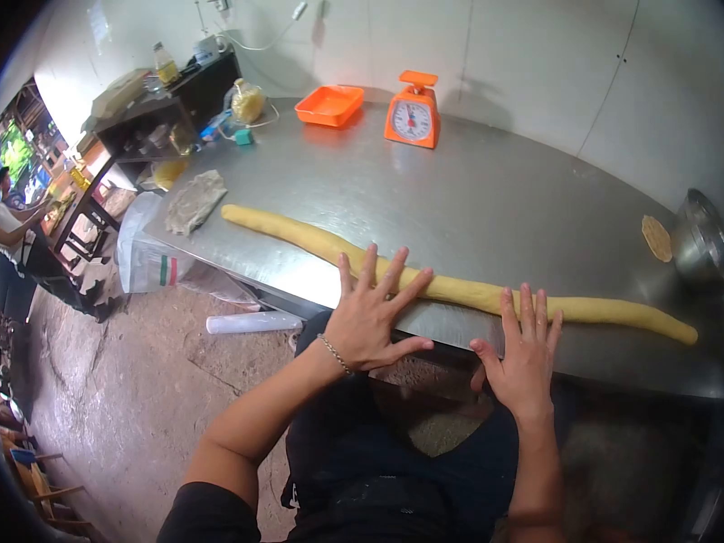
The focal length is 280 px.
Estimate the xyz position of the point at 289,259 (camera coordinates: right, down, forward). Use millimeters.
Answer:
(-129, -22, 485)

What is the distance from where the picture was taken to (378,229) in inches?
19.25

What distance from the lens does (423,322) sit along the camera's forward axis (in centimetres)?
41.2

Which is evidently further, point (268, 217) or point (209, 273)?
point (209, 273)

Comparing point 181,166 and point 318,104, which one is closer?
point 318,104

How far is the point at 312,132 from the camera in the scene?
686 mm

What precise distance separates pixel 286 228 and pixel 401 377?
839mm

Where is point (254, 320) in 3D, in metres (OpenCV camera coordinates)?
(-0.494, 0.220, 1.193)

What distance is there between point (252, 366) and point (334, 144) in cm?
100.2

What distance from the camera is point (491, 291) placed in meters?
0.388

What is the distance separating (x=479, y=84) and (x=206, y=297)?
152.2cm

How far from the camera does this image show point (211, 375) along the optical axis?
3.714 ft

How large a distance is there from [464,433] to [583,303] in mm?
428

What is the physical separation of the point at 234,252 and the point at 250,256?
4.1 cm

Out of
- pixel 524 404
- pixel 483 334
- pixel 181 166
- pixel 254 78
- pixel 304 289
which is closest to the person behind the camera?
pixel 524 404

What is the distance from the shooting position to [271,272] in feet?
1.569

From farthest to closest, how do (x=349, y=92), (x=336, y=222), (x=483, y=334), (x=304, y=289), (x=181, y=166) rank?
(x=181, y=166)
(x=349, y=92)
(x=336, y=222)
(x=304, y=289)
(x=483, y=334)

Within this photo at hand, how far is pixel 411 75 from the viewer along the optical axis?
483 millimetres

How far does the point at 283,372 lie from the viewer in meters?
0.341

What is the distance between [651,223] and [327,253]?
85.2 cm

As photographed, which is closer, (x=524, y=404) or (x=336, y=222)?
(x=524, y=404)

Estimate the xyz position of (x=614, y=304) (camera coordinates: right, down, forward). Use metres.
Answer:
(0.450, 0.060, 0.342)

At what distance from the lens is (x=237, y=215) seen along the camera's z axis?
505 mm
